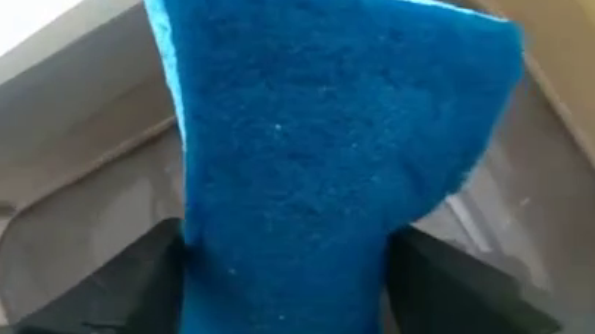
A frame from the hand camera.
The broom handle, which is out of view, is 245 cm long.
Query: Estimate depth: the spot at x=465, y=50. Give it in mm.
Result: Somewhere near 85 millimeters.
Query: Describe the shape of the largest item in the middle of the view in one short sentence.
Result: It is a flat-sided piece that is narrower toward the bottom and flares out to a corner at the upper right.
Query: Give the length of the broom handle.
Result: 245 cm
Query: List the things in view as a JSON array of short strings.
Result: ["blue cloth or sponge", "dark gripper fingers", "grey-brown surface with a raised edge"]
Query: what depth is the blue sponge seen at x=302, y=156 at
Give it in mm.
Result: About 90 millimeters.
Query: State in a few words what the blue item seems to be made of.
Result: Soft fabric or sponge-like material
